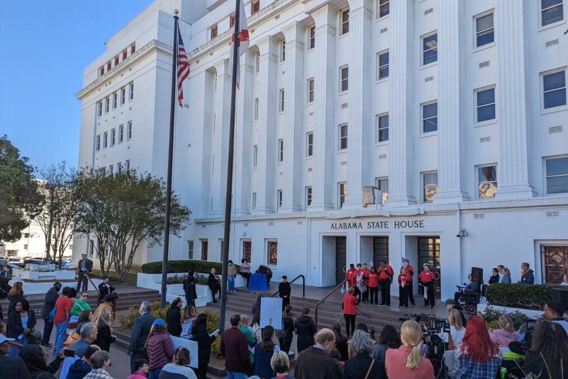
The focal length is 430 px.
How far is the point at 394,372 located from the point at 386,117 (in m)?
20.4

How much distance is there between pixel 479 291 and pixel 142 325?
13.2 metres

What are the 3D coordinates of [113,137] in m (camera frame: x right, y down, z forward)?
(-17.16, -5.23, 43.38)

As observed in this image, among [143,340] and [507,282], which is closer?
[143,340]

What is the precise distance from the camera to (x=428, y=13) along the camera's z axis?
72.7 feet

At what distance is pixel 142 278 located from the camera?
25000 mm

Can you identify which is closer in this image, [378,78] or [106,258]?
[378,78]

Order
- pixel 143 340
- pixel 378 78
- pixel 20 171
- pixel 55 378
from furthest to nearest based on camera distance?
pixel 20 171
pixel 378 78
pixel 143 340
pixel 55 378

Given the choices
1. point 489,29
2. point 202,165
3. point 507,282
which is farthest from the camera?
point 202,165

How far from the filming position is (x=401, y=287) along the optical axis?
16.9 metres

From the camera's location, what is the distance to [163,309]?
541 inches

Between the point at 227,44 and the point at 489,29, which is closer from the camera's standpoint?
the point at 489,29

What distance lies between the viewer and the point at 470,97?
20.0m

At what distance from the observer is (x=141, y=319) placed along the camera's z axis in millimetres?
8234

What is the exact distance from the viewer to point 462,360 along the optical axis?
17.5 feet

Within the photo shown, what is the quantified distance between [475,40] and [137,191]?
2074 centimetres

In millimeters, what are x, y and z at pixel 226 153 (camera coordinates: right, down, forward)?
(-4570, -2859, 34188)

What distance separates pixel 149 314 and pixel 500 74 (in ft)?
56.9

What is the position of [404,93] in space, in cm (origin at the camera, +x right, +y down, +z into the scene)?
(612, -487, 2194)

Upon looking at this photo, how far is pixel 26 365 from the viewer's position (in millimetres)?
5734

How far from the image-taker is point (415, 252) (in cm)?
2106

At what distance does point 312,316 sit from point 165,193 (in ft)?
61.5

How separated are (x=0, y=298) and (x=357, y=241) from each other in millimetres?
17262
